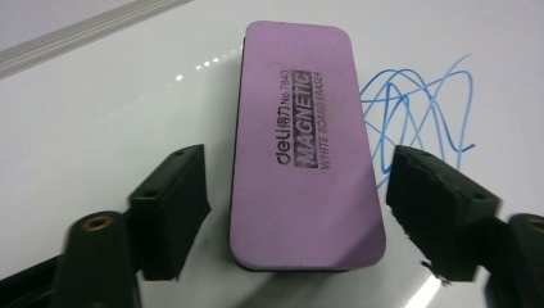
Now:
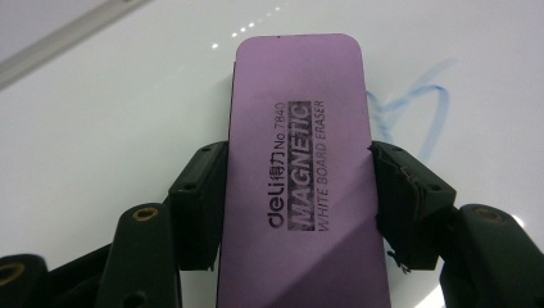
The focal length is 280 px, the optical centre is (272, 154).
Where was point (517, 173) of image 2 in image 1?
[533, 133]
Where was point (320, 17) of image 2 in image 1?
[366, 16]
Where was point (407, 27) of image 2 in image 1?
[433, 30]
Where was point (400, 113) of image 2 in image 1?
[441, 88]
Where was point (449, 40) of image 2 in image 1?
[465, 41]
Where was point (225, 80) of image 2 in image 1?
hidden
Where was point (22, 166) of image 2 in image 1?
[108, 113]
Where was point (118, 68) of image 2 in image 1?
[196, 38]
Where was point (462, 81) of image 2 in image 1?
[480, 69]
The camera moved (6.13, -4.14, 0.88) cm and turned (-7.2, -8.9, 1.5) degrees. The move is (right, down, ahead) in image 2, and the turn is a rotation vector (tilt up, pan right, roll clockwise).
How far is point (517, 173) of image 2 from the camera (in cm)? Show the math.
In image 1: (533, 133)
Lens distortion: small
Corrected for the turn = (533, 133) rotated by (7.2, 8.9, -1.5) degrees = (635, 81)
Disparity in x = 635 - 517 = 118 px
Pixels from centre = 635 - 272 = 363 px
Depth = (focal length * move right - pixels from centre * move ahead) / disparity = (280 * 6.13 - 363 * 0.88) / 118 = (1716.4 - 319.44) / 118 = 1396.96 / 118 = 11.8 cm
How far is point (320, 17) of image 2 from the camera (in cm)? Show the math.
In image 1: (366, 16)
Lens distortion: small
Corrected for the turn = (366, 16) rotated by (7.2, 8.9, -1.5) degrees = (423, -47)
Disparity in x = 423 - 320 = 103 px
Pixels from centre = 423 - 272 = 151 px
Depth = (focal length * move right - pixels from centre * move ahead) / disparity = (280 * 6.13 - 151 * 0.88) / 103 = (1716.4 - 132.88) / 103 = 1583.52 / 103 = 15.4 cm
